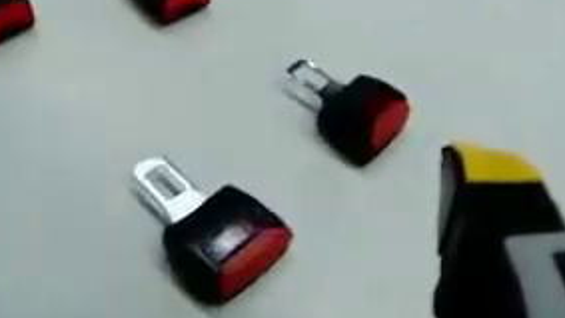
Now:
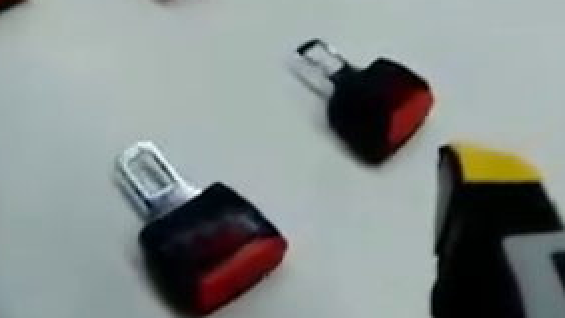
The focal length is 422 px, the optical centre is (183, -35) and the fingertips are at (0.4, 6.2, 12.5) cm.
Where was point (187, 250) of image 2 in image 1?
[206, 244]
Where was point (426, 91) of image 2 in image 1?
[402, 101]
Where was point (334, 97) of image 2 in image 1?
[322, 109]
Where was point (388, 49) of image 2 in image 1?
[365, 66]
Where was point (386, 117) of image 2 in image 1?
[369, 125]
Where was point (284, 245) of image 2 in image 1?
[289, 235]
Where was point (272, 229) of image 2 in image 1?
[279, 221]
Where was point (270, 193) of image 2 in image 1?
[272, 191]
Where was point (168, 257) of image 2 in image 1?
[189, 252]
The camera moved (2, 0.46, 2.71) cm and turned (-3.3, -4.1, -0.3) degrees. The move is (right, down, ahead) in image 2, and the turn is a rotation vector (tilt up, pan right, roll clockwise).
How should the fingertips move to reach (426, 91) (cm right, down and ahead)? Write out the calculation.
Same point in image 1: (402, 101)
Lens distortion: too large to triangulate
Depth by eye ~ 19.3 cm
Right of the camera ~ 13.0 cm
Down from the camera ~ 6.7 cm
From the fingertips = (right, down, depth) - fingertips = (13.0, 6.7, 19.3) - (0.4, 6.2, 12.5) = (12.6, 0.5, 6.8) cm
Would closing now pinch that exact spot? no
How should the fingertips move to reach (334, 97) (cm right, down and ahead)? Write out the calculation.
Same point in image 1: (322, 109)
Lens distortion: significant, but it mostly cancels in the depth
Corrected for the turn = (322, 109) rotated by (3.3, 4.1, 0.3) degrees = (353, 87)
Parallax in x = 353 - 334 = 19 px
Pixels from centre = 353 - 183 = 170 px
Depth = (focal length * move right - pixels from centre * move ahead) / parallax = (422 * 2 - 170 * 2.71) / 19 = (844 - 460.7) / 19 = 383.3 / 19 = 20.2 cm
Right of the camera ~ 7.8 cm
Down from the camera ~ 6.8 cm
From the fingertips = (right, down, depth) - fingertips = (7.8, 6.8, 20.2) - (0.4, 6.2, 12.5) = (7.4, 0.6, 7.7) cm
Would closing now pinch that exact spot? no
